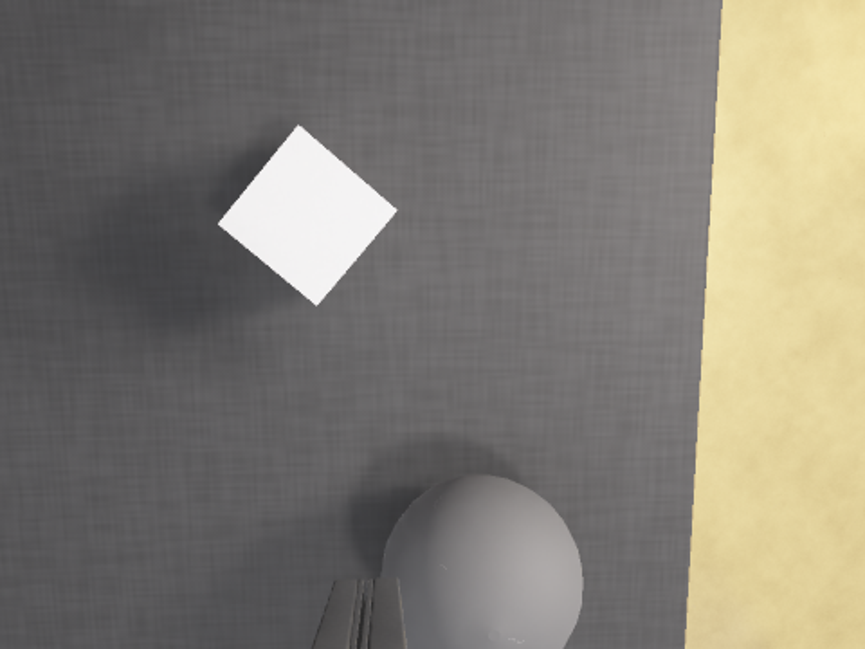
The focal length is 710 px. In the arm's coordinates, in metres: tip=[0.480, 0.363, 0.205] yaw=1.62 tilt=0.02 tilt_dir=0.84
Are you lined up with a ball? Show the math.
Ball: at (485, 568)
Where the gripper would land: (382, 411)
Gap right in the image ≈ 0.029 m
Gap up in the image ≈ -0.031 m
Image right, in the arm's axes = (cos(yaw), sin(yaw)) = (cos(1.62), sin(1.62)) = (-0.049, 0.999)
Image up, in the arm's axes = (-sin(yaw), cos(yaw)) = (-0.999, -0.049)
Move = gap right × image right + gap up × image up = 0.029 × (-0.049, 0.999) + (-0.031) × (-0.999, -0.049) = (0.030, 0.030) m
Goal = tip + move = (0.480, 0.363) + (0.030, 0.030) = (0.510, 0.393) m
Distance to move = √(0.030² + 0.030²) = 0.042 m
Lined up (within 0.02 m)? 0.042 ≥ 0.02, so no
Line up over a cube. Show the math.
Cube: at (307, 215)
Where the gripper would land: (382, 411)
Gap right in the image ≈ -0.018 m
Gap up in the image ≈ 0.072 m
Image right, in the arm's axes = (cos(yaw), sin(yaw)) = (cos(1.62), sin(1.62)) = (-0.049, 0.999)
Image up, in the arm's axes = (-sin(yaw), cos(yaw)) = (-0.999, -0.049)
Move = gap right × image right + gap up × image up = -0.018 × (-0.049, 0.999) + 0.072 × (-0.999, -0.049) = (-0.071, -0.022) m
Goal = tip + move = (0.480, 0.363) + (-0.071, -0.022) = (0.409, 0.341) m
Distance to move = √((-0.071)² + (-0.022)²) = 0.074 m
Already lined up (within 0.02 m)? 0.074 ≥ 0.02, so no
